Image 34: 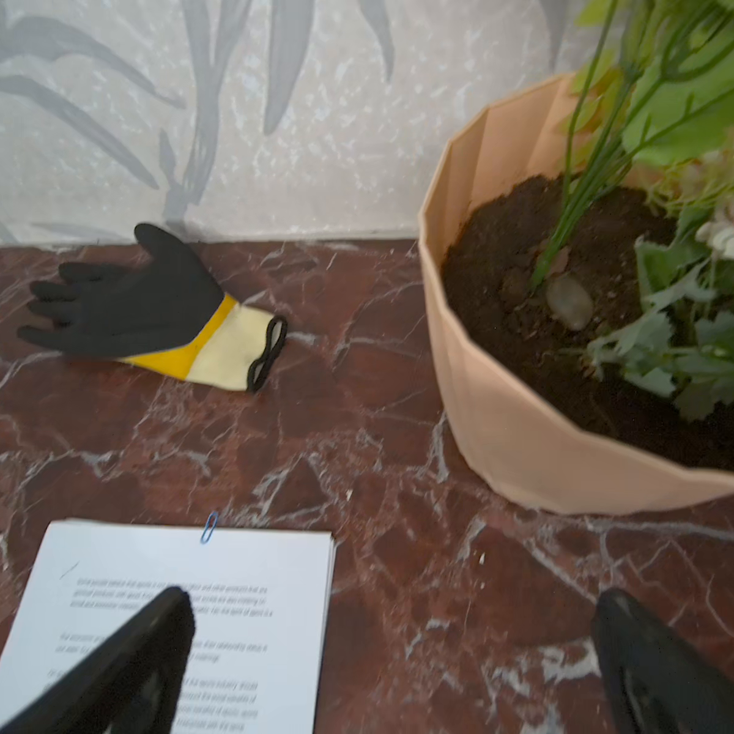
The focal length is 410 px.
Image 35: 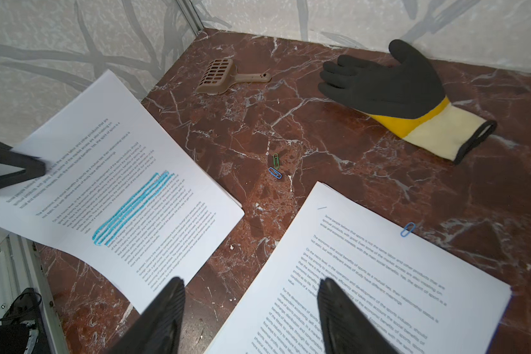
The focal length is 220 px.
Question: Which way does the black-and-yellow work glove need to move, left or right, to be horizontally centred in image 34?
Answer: Right

